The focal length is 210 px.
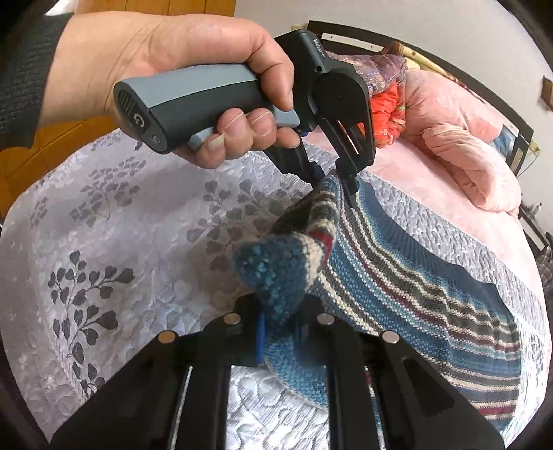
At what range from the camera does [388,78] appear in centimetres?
50.2

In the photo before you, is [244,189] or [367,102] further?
[244,189]

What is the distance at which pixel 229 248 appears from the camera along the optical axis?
249mm

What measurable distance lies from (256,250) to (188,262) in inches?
6.68

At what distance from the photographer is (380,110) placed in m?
0.557

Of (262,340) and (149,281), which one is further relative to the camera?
(149,281)

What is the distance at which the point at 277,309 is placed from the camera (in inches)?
3.40

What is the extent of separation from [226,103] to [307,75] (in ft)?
0.188

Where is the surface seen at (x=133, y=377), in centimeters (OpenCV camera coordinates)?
(-4.4, 4.6, 4.1)

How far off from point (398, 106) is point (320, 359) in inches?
33.61

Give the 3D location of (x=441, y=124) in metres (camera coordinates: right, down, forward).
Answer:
(0.595, -0.372, 0.530)

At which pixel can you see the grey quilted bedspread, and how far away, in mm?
[114, 222], 247 mm

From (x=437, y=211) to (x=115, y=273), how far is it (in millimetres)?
604

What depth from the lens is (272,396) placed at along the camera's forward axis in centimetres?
14.3

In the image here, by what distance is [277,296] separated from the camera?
0.284 feet

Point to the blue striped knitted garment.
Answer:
[408, 273]

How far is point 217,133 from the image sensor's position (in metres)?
0.087

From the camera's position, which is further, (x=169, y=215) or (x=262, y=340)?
(x=169, y=215)

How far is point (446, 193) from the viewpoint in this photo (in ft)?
1.523
